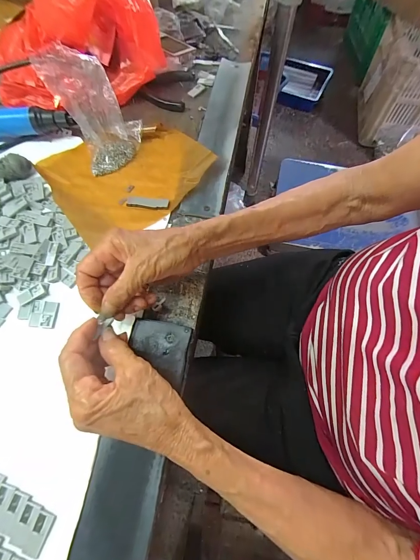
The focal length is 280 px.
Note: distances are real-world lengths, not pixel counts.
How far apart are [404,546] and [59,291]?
1.205ft

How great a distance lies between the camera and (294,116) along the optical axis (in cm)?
149.5

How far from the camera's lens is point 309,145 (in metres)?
1.42

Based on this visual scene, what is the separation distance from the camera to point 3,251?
0.32m

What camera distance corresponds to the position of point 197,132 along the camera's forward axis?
0.44m

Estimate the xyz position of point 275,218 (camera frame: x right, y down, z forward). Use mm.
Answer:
(68, -63, 295)

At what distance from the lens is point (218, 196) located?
0.36m

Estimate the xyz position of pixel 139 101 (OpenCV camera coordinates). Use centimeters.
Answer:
(-11.5, -29.0, 46.2)

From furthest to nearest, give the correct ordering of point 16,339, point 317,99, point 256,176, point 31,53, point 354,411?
1. point 317,99
2. point 256,176
3. point 31,53
4. point 16,339
5. point 354,411

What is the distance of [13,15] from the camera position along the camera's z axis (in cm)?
50.4

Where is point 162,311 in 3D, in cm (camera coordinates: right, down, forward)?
(-5.1, 3.3, 30.1)

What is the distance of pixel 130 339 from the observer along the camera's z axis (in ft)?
0.91

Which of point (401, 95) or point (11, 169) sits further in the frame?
point (401, 95)

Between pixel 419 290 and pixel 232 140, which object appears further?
pixel 232 140

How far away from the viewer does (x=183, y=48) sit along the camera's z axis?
0.51 metres

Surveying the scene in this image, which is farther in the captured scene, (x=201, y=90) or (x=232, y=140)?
(x=201, y=90)

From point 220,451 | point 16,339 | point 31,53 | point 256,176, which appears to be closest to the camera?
point 220,451

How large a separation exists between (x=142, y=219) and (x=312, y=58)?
207.5 cm

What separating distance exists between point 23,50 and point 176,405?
59.0cm

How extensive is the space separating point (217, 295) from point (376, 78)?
1554mm

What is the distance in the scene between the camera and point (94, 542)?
0.694ft

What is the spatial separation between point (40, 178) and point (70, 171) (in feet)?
0.13

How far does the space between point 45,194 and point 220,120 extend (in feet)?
0.88
